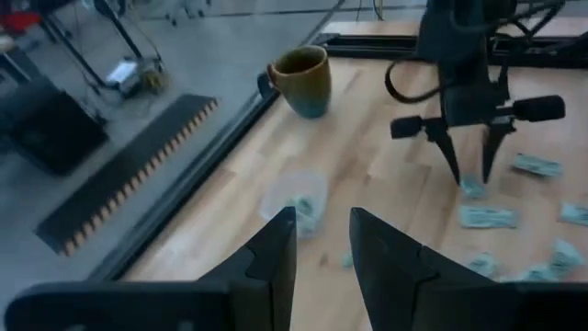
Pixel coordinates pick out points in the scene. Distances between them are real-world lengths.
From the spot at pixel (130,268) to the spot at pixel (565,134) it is 682 millimeters.
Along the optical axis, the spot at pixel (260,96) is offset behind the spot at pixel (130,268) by 230 millimeters.
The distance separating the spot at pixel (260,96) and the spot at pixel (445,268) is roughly 674 millimeters.
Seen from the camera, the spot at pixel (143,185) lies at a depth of 2017 millimeters.
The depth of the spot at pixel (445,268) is 63 millimeters.
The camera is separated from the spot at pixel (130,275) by 460 millimeters.
